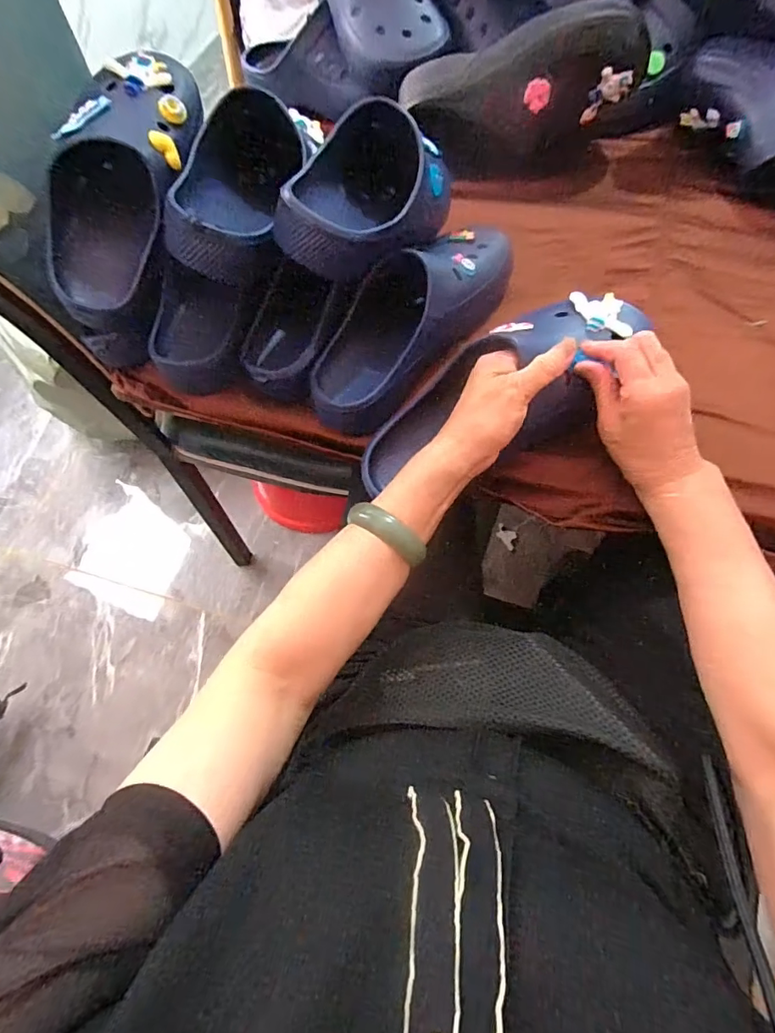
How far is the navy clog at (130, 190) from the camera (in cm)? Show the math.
Edges: (163, 53), (71, 317)
True span ≈ 25.6 cm
Span in the image = √((163 − 71)² + (317 − 53)²) = 280 px
Focal length ≈ 490 px
Depth = focal length × true span ÷ span in the image = 490 × 25.6 ÷ 280 = 44.8 cm
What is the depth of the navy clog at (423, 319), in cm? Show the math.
Edges: (317, 418), (502, 233)
True span ≈ 24.7 cm
Span in the image = √((502 − 317)² + (418 − 233)²) = 262 px
Depth = focal length × true span ÷ span in the image = 490 × 24.7 ÷ 262 = 46.2 cm
